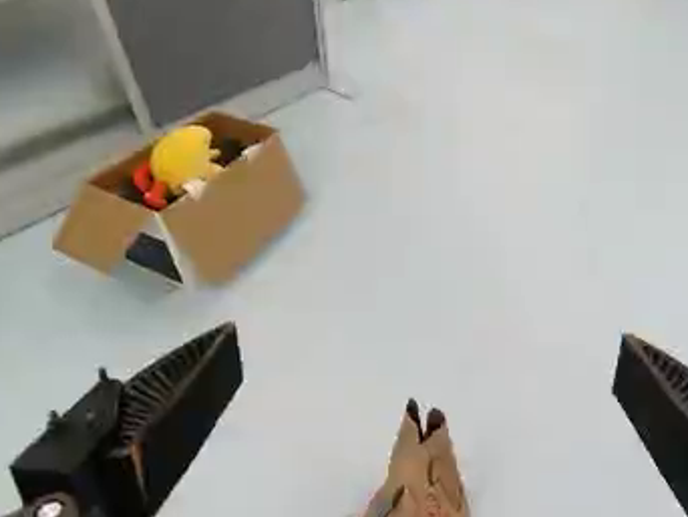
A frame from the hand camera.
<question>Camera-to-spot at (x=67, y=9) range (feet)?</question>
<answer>around 4.9 ft</answer>
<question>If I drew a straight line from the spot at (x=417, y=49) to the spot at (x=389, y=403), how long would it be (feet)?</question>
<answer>around 7.6 ft</answer>
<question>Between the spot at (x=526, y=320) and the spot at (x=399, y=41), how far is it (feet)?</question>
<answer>around 7.5 ft</answer>
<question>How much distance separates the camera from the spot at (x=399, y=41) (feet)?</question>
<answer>around 9.6 ft</answer>
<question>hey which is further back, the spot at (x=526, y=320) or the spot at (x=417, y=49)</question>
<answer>the spot at (x=417, y=49)</answer>
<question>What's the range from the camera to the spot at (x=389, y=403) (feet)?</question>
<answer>around 3.7 ft</answer>
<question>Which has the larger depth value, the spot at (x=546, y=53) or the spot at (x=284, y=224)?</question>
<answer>the spot at (x=546, y=53)</answer>
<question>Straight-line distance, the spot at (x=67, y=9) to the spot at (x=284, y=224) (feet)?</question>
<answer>around 2.8 ft</answer>
